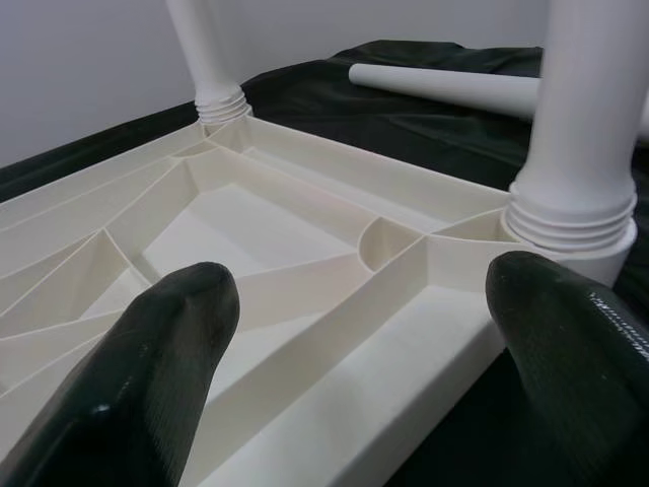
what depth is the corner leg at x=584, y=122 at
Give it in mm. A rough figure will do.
156 millimetres
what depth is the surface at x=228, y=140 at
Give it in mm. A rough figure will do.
389 millimetres
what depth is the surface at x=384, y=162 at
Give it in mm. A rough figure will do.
269 millimetres
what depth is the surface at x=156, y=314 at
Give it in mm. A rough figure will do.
69 millimetres
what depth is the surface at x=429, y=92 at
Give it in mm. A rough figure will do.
405 millimetres
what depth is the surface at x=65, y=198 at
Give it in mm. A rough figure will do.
313 millimetres
